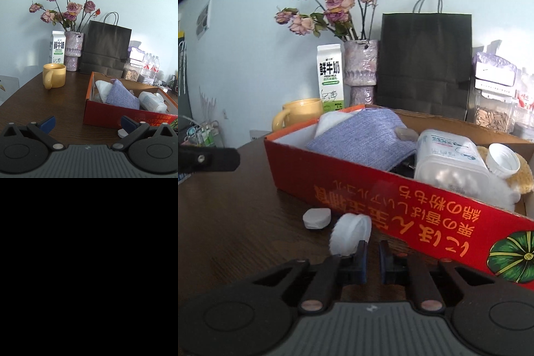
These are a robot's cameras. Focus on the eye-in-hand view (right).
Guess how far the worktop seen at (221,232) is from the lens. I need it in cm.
About 19.4 cm.
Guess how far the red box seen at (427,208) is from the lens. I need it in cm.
About 13.4 cm.
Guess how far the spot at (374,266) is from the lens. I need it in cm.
About 15.0 cm.
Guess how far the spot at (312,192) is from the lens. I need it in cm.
About 21.1 cm.
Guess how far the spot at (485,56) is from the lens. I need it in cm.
About 33.6 cm.
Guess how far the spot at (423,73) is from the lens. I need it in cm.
About 46.4 cm.
